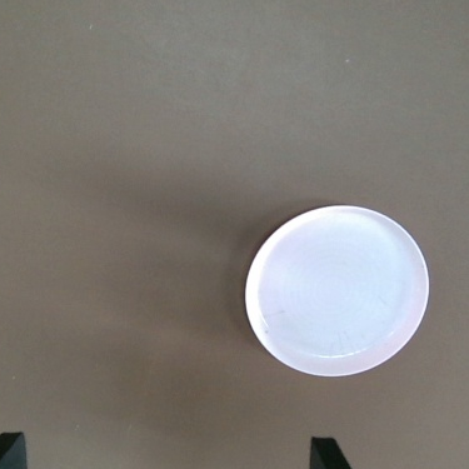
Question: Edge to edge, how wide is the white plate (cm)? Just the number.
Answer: 18.7

